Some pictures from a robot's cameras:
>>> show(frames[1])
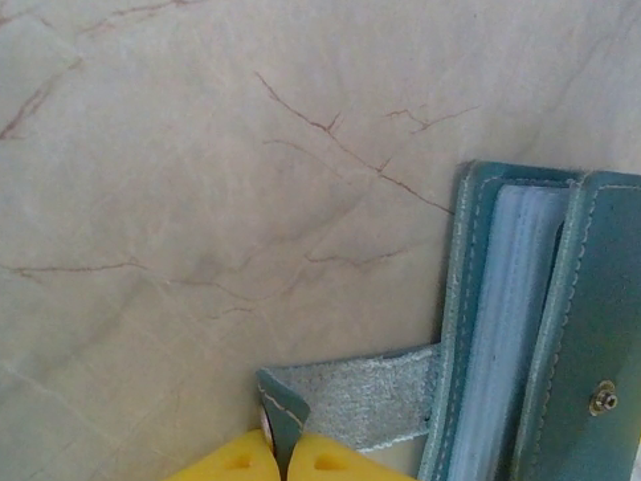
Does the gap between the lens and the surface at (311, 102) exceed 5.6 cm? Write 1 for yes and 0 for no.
1
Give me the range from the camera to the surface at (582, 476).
13.3 cm, roughly.
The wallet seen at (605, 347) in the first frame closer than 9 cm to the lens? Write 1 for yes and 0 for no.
0
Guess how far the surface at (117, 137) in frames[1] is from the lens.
Around 6.7 cm.
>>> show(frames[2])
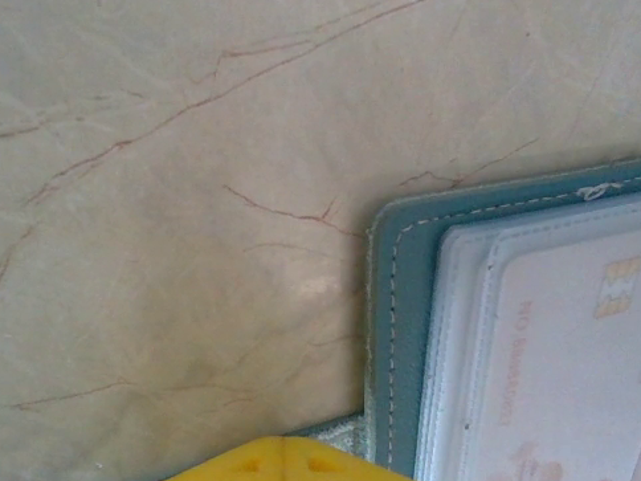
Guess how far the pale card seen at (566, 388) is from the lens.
10.2 cm, roughly.
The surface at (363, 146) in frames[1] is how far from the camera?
Roughly 9.4 cm.
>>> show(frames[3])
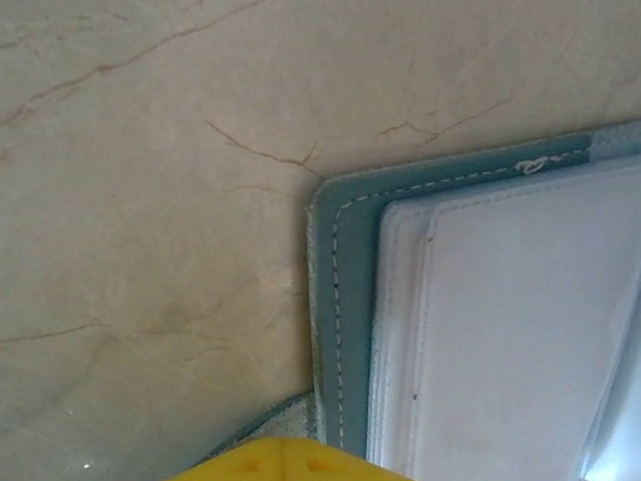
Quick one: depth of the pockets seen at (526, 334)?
Close to 10.5 cm.
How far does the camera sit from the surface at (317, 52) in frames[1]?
8.4 cm.
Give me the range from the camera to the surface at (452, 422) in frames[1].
I'd estimate 11.7 cm.
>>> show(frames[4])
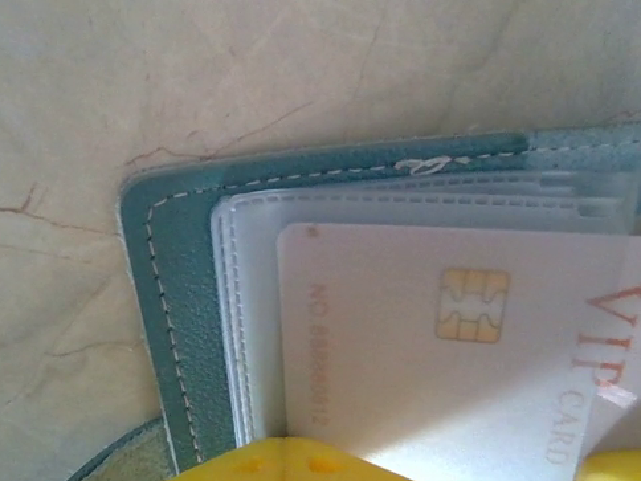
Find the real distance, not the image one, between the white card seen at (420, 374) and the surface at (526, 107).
The distance is about 4.9 cm.
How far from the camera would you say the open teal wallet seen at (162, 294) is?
I'd say 7.4 cm.
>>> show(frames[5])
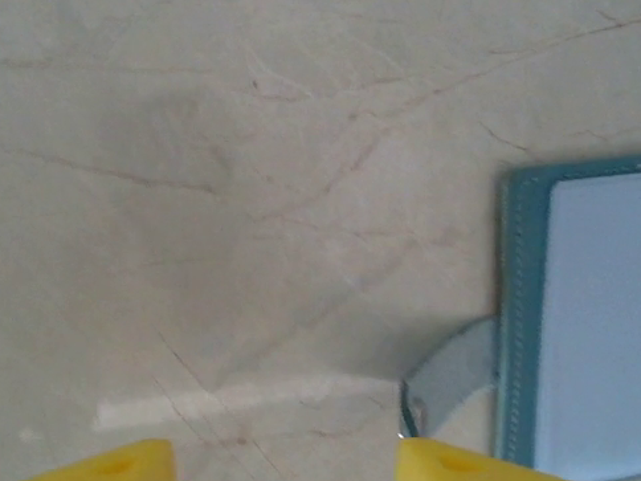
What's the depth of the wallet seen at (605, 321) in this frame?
About 15.1 cm.
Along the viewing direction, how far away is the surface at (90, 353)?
The surface at (90, 353) sits about 12.1 cm away.
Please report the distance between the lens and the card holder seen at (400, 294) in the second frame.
About 8.4 cm.
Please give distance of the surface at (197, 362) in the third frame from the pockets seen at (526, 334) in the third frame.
I get 6.5 cm.
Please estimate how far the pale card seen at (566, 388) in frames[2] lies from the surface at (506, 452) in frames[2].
Just about 1.7 cm.
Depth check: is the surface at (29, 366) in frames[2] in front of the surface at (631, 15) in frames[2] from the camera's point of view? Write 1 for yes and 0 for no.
1
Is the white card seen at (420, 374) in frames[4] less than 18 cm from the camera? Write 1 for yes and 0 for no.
1
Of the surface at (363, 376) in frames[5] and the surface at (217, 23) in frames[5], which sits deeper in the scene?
The surface at (363, 376) in frames[5], it's more distant.
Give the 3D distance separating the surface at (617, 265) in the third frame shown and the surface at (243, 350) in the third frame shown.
They're about 7.8 cm apart.
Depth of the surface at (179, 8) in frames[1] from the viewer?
Estimated at 6.9 cm.
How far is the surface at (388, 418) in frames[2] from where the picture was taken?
Approximately 9.2 cm.
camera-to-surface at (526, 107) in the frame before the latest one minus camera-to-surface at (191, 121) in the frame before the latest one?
Close to 2.4 cm.
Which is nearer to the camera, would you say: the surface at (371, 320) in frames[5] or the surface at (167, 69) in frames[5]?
Going with the surface at (167, 69) in frames[5].
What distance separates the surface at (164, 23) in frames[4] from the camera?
I'd estimate 6.3 cm.
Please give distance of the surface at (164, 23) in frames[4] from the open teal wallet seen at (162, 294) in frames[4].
Close to 3.6 cm.
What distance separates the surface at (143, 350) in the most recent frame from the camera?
The depth is 12.5 cm.
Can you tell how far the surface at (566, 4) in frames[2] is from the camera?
Roughly 8.5 cm from the viewpoint.
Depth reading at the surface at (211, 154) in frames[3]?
Close to 7.3 cm.
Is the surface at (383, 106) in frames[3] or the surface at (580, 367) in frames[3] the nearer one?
That's the surface at (383, 106) in frames[3].
